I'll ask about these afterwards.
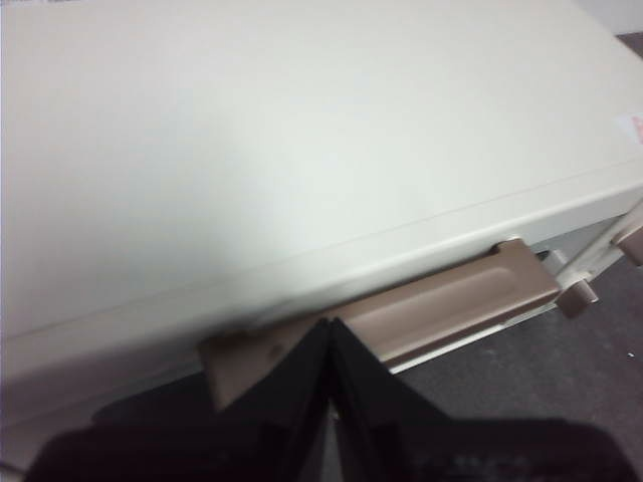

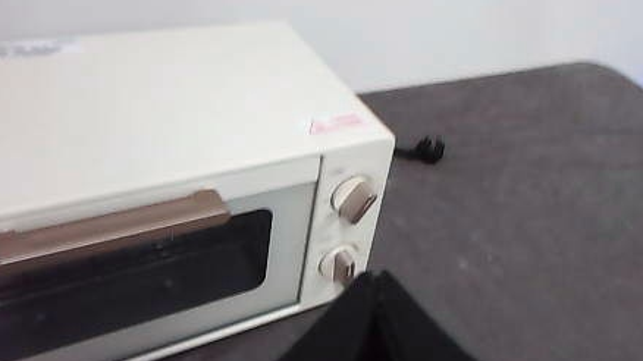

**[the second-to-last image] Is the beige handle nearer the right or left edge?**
right

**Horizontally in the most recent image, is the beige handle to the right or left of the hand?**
left

